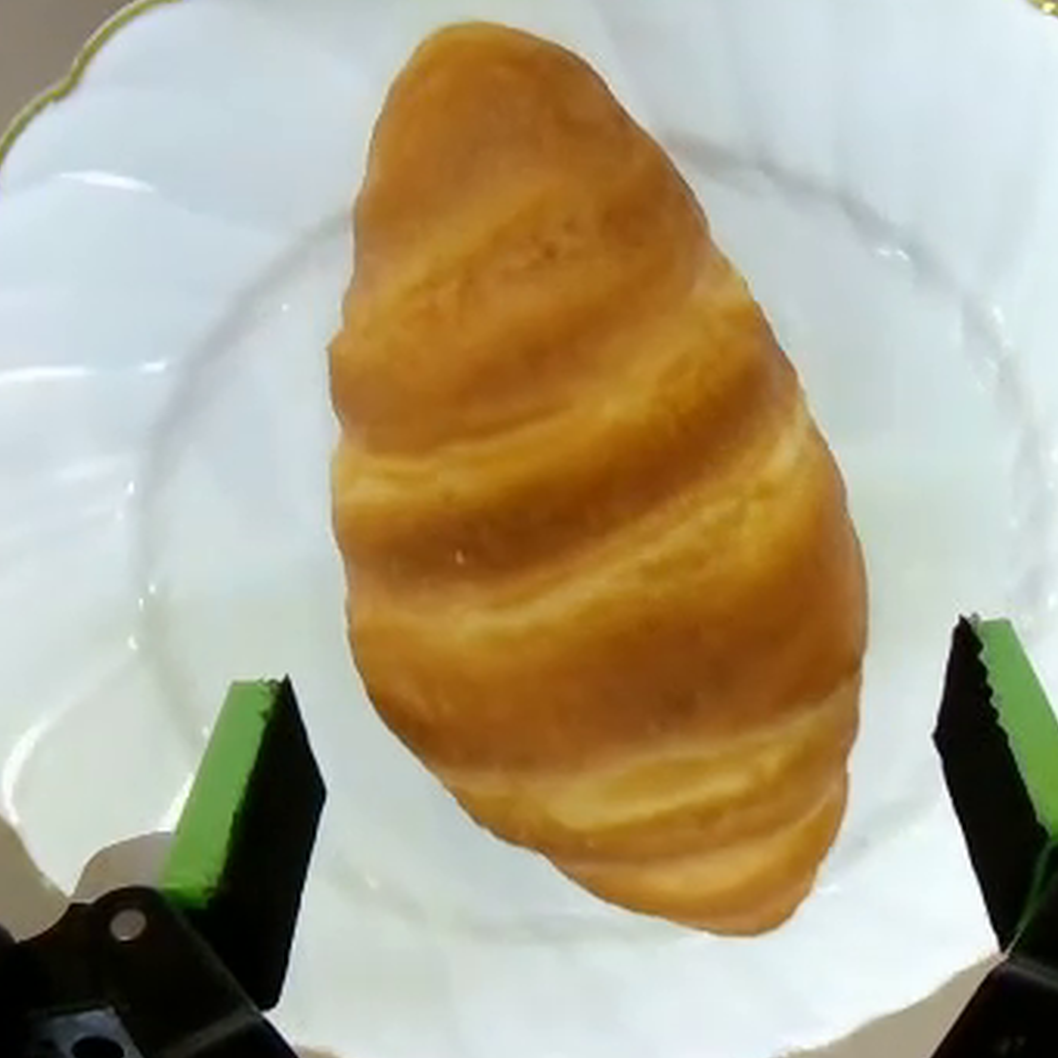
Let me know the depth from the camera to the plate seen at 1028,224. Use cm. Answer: Maybe 14.8 centimeters.
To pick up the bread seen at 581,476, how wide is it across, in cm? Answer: Around 6.3 centimeters, I'd say.
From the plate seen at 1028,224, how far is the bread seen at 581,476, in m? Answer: 0.076 meters
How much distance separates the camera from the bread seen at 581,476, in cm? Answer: The camera is 12.4 centimeters from the bread seen at 581,476.
